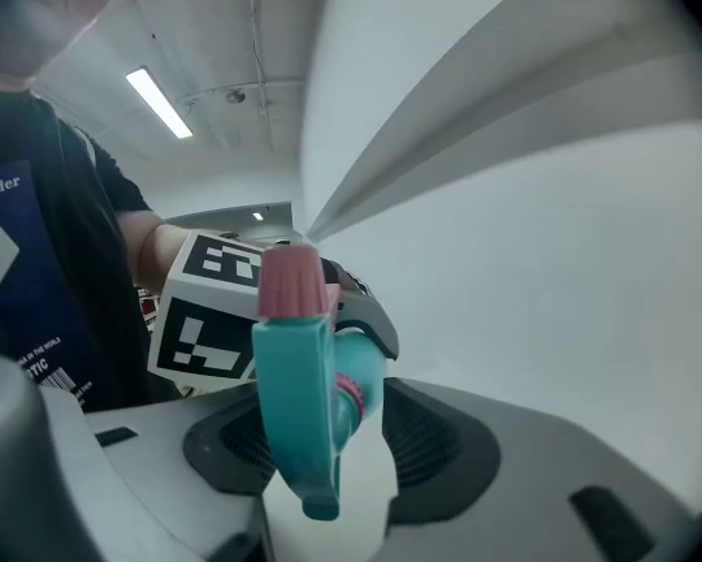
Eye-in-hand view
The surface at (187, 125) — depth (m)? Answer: It's 1.383 m away.
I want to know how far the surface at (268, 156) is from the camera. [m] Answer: It's roughly 2.735 m from the lens.
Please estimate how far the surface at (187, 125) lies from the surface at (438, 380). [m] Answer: Straight line: 2.979 m.
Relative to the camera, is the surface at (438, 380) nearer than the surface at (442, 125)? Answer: No
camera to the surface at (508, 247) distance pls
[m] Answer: 0.331 m from the camera.
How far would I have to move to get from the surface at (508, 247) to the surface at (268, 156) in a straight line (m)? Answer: My estimate is 3.513 m.
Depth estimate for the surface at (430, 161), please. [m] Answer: That's 0.496 m.
